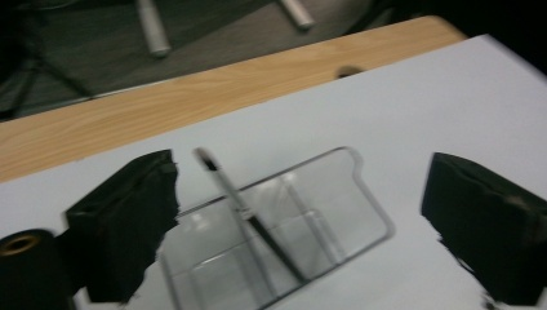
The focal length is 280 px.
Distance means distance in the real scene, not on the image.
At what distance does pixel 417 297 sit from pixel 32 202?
1.109 feet

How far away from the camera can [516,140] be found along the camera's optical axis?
337mm

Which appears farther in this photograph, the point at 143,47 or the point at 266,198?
the point at 143,47

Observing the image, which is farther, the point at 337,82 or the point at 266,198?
the point at 337,82

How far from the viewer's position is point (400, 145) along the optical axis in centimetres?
31.6

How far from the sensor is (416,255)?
0.250 meters

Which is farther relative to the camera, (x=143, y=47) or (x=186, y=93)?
(x=143, y=47)

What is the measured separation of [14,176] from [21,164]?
13mm

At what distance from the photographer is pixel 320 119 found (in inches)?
12.76

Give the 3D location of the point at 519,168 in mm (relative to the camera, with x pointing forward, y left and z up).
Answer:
(314, -280, -16)

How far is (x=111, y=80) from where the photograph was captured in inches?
45.01

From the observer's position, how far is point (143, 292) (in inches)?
8.40

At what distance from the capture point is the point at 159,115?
32.9cm

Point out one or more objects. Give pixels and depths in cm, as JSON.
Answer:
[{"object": "thin dark pen", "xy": [248, 216], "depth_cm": 16.1}]

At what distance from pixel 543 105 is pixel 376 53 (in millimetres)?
232

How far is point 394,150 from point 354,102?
0.252 feet

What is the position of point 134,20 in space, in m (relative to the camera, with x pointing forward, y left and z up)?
(1.357, 0.672, 0.658)

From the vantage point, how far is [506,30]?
100.6 cm
